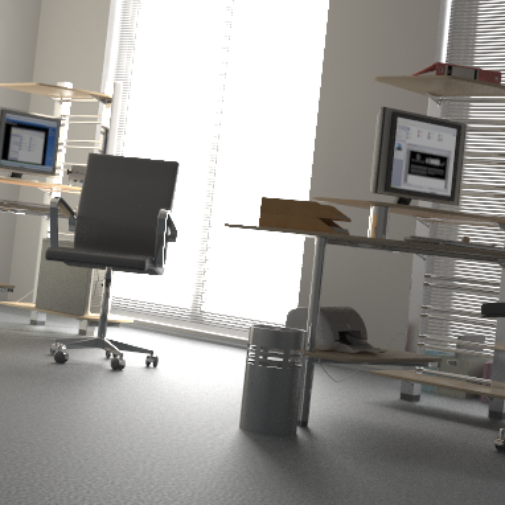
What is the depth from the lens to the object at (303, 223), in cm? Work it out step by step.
Edges: (258, 225), (347, 231)
True span parallel to the image plane ~ 35.2 cm
Span in pixels = sqrt((347 - 258)**2 + (231 - 225)**2) = 89 px
Focal length ~ 1170 px
Depth = focal length * true span / span in pixels = 1170 * 35.2 / 89 = 462.7 cm
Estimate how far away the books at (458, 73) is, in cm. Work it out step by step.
Edges: (414, 73), (500, 83)
True span parallel to the image plane ~ 39.5 cm
Span in pixels = sqrt((500 - 414)**2 + (83 - 73)**2) = 87 px
Depth = focal length * true span / span in pixels = 1170 * 39.5 / 87 = 531.2 cm
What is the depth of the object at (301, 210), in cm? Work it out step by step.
Edges: (260, 222), (351, 219)
True span parallel to the image plane ~ 35.8 cm
Span in pixels = sqrt((351 - 260)**2 + (222 - 219)**2) = 91 px
Depth = focal length * true span / span in pixels = 1170 * 35.8 / 91 = 460.3 cm
